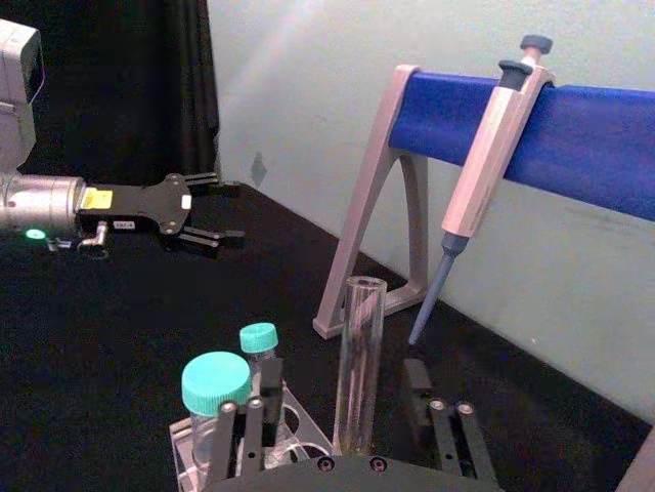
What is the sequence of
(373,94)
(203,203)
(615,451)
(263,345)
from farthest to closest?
(203,203) → (373,94) → (615,451) → (263,345)

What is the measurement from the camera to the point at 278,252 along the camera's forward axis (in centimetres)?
61.9

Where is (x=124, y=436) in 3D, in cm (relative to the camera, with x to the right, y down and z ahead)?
(-15.6, 14.8, 31.1)

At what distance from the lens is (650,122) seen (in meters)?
0.224

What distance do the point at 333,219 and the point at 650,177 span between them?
49.5cm

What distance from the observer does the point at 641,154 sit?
0.226 meters

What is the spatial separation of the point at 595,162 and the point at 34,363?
19.16 inches

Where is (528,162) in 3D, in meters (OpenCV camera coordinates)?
(0.139, -0.057, 0.274)

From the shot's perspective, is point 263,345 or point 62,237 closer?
point 263,345

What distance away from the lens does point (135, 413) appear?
33.0 cm

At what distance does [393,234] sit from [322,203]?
17.2 cm

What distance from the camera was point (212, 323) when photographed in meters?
0.448

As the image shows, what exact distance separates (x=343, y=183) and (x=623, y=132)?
1.437ft

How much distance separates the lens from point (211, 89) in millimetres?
951

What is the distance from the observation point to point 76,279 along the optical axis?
0.517 meters

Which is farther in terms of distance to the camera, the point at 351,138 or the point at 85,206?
the point at 351,138

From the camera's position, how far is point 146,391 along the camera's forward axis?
0.354 meters

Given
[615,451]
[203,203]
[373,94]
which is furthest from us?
[203,203]

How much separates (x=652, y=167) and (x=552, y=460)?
0.759 feet

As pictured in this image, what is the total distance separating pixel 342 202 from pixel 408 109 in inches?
12.04

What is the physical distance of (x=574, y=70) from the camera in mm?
347

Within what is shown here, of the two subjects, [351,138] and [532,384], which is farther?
[351,138]

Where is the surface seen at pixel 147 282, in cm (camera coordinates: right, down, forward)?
(-23.0, 4.7, 52.1)
